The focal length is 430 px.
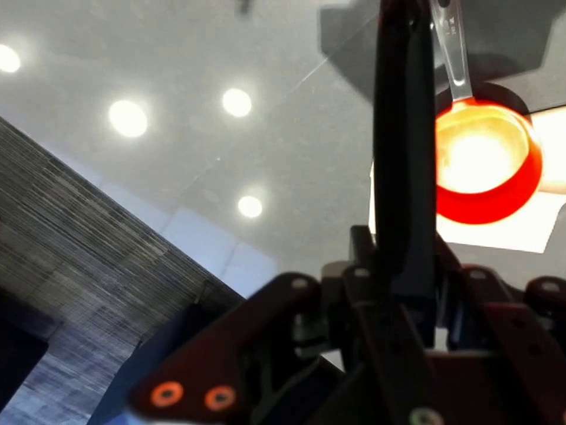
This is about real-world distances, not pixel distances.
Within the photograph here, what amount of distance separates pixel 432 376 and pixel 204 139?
36.1 cm

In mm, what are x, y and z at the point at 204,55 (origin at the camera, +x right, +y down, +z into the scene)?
(-62, -125, 352)

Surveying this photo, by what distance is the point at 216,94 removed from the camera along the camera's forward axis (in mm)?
373

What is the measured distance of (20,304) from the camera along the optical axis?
269.8 centimetres

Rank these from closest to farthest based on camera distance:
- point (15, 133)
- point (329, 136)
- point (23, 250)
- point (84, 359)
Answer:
point (329, 136), point (15, 133), point (23, 250), point (84, 359)

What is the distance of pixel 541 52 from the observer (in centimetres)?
28.3

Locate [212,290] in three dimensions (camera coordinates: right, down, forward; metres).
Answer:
(-0.339, 0.380, 2.139)

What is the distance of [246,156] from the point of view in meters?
0.41

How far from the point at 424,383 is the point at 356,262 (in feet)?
0.21

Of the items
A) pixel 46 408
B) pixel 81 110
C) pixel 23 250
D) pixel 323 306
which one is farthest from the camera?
pixel 46 408

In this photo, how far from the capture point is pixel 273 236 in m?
0.47

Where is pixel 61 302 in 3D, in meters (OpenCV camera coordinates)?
(-1.249, 0.511, 2.574)

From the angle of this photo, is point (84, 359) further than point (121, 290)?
Yes

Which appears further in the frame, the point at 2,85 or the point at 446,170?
the point at 2,85

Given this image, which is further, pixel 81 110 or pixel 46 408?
pixel 46 408

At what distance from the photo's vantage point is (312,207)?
43.1 centimetres

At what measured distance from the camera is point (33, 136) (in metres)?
0.47

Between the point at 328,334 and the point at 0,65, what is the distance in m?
0.43

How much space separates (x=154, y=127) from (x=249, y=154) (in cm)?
9.2

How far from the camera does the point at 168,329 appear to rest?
6.622 feet

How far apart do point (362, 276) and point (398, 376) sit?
0.161 feet

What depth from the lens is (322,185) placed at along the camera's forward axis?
40.9cm

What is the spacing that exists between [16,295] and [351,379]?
3018 millimetres
